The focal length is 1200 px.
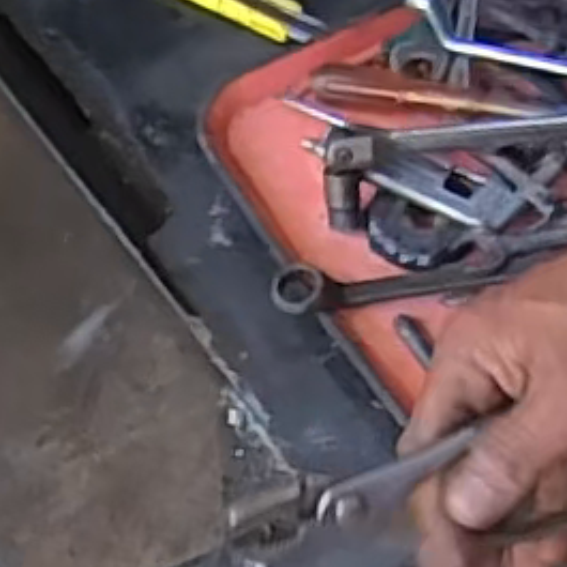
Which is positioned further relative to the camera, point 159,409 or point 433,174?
point 159,409

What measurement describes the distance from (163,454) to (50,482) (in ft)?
0.43

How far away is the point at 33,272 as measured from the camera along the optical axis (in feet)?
4.63

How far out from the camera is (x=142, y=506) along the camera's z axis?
1.35 metres

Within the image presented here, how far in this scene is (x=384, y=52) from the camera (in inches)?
31.25

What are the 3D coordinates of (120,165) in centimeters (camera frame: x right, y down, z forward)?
(-10.8, -7.8, 79.9)

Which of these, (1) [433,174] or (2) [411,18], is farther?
(2) [411,18]

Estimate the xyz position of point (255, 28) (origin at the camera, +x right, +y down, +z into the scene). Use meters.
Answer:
(-0.019, -0.171, 0.814)

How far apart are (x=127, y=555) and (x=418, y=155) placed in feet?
2.54

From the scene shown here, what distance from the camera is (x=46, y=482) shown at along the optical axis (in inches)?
53.21

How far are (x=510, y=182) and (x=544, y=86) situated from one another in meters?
0.09

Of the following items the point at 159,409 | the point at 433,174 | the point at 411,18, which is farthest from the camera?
the point at 159,409

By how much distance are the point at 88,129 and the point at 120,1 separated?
0.318 ft

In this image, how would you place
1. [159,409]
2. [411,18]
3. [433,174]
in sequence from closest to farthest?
[433,174] < [411,18] < [159,409]

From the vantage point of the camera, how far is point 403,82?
76.5 centimetres

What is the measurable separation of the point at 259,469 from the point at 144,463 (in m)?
0.70

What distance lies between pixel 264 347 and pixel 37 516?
73.0 cm

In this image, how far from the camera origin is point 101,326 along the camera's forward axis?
4.583 ft

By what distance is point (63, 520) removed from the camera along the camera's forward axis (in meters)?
1.34

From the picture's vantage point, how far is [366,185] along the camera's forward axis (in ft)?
2.42

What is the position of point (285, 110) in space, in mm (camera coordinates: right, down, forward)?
(1, -112, 785)

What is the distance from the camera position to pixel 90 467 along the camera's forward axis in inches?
53.40
